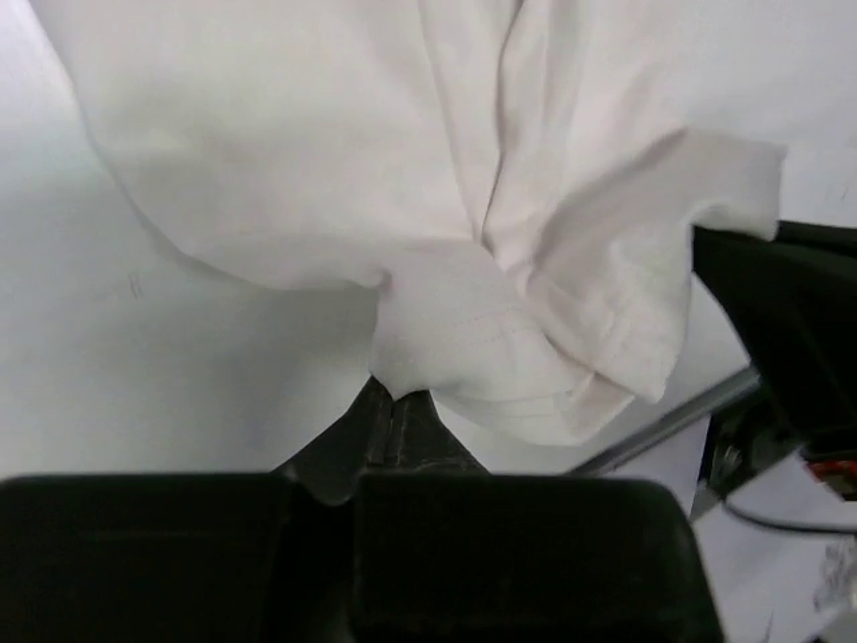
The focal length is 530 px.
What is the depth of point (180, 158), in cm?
16.9
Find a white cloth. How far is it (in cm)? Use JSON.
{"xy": [486, 161], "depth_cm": 21.3}
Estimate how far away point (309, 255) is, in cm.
19.6
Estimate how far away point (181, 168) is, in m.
0.170
